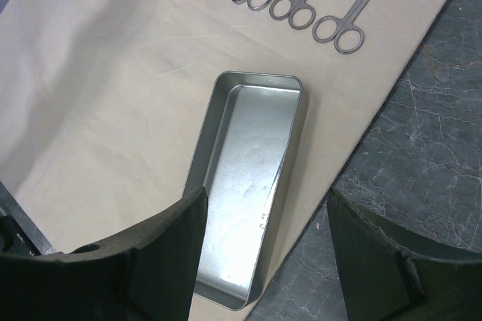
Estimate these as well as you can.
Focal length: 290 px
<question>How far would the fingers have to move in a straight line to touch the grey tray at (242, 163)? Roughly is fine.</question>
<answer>approx. 0.13 meters</answer>
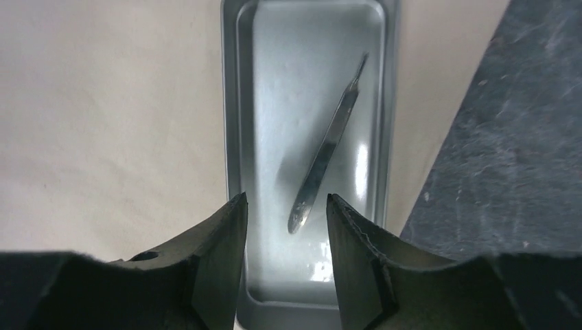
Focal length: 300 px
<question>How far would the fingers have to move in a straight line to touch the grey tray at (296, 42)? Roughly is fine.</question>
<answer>approx. 0.09 meters</answer>
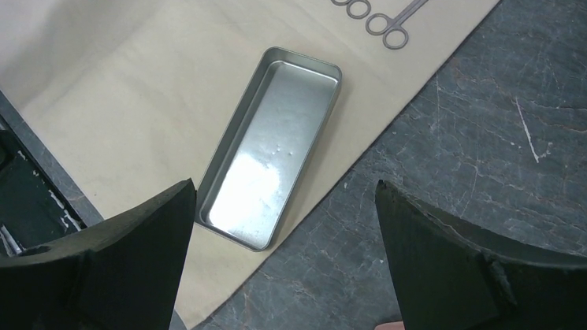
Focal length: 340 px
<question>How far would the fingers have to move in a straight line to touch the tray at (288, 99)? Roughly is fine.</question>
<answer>approx. 0.24 meters</answer>
